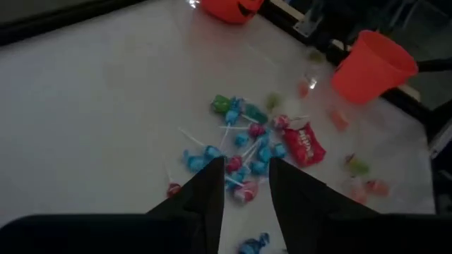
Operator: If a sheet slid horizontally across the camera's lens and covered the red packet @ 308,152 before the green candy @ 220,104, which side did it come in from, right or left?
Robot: right
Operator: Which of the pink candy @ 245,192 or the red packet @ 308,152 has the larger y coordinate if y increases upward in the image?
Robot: the red packet
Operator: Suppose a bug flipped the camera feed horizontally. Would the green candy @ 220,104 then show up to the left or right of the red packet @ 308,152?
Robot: right
